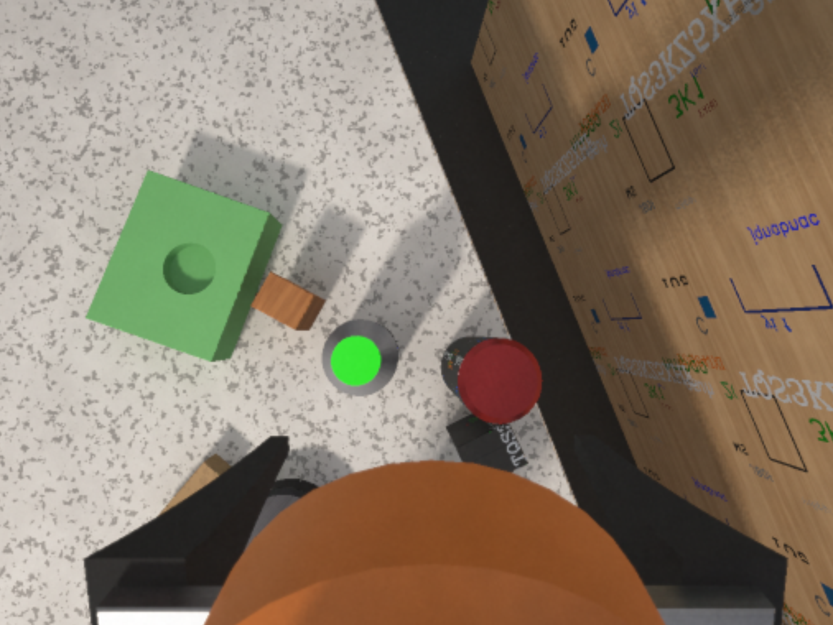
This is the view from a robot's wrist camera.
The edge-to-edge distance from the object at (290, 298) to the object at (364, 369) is 0.026 m.
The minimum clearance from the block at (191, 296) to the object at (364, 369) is 0.081 m.
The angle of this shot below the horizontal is 87°.
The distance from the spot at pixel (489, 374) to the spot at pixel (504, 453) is 0.081 m.
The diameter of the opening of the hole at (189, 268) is 0.040 m.
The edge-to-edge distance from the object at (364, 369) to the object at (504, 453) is 0.066 m.
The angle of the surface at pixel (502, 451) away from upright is 90°.
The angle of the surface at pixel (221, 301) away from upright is 90°.
